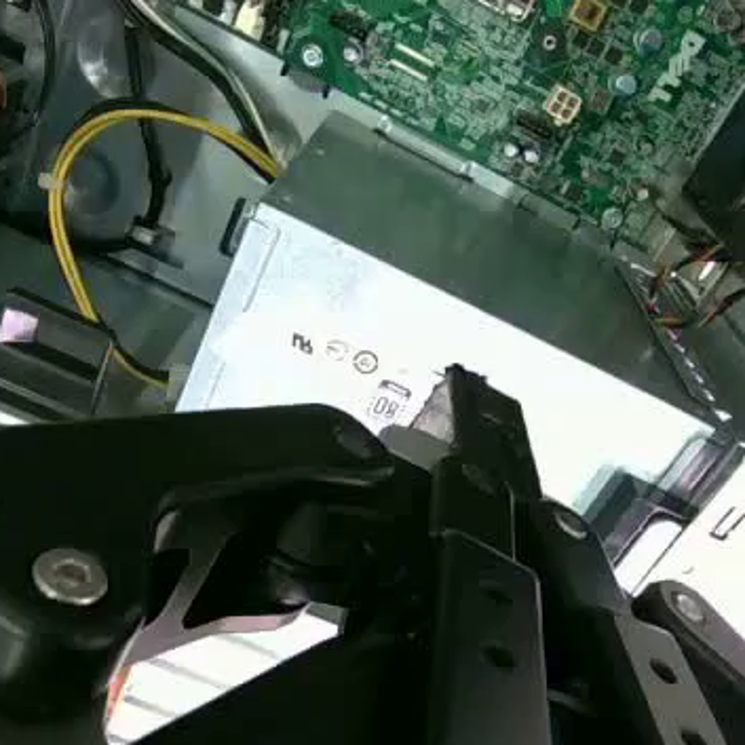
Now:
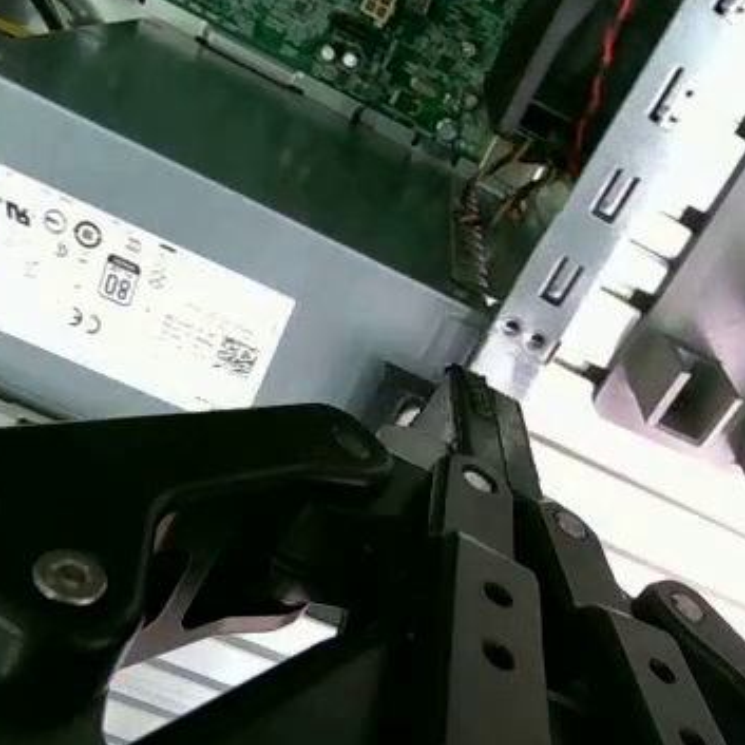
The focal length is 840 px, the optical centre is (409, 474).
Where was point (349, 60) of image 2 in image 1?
[530, 156]
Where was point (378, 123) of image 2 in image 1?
[543, 209]
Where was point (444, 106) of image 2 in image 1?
[612, 196]
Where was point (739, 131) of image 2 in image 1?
out of view
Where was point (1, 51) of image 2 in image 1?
[286, 191]
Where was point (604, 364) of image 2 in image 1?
hidden
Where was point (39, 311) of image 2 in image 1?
hidden
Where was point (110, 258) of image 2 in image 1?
[383, 383]
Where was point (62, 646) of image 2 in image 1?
on the gripper
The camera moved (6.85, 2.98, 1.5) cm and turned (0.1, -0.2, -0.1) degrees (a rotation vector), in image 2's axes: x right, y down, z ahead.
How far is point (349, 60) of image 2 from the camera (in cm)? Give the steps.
In image 1: (530, 156)
Lens distortion: small
With the camera's turn undone = (530, 156) rotated by (-0.1, 0.2, 0.1) degrees = (533, 158)
Shift in x = 533 - 349 = 184 px
Pixels from centre = 533 - 409 = 124 px
Depth = (focal length × move right - pixels from centre × move ahead) / shift = (840 × 6.85 - 124 × 1.5) / 184 = (5754 - 186) / 184 = 5568 / 184 = 30.3 cm
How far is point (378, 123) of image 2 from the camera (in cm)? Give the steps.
In image 1: (543, 209)
Lens distortion: small
With the camera's turn undone = (543, 209) rotated by (-0.1, 0.2, 0.1) degrees = (546, 211)
Shift in x = 546 - 378 = 168 px
Pixels from centre = 546 - 409 = 137 px
Depth = (focal length × move right - pixels from centre × move ahead) / shift = (840 × 6.85 - 137 × 1.5) / 168 = (5754 - 205.5) / 168 = 5548.5 / 168 = 33.0 cm
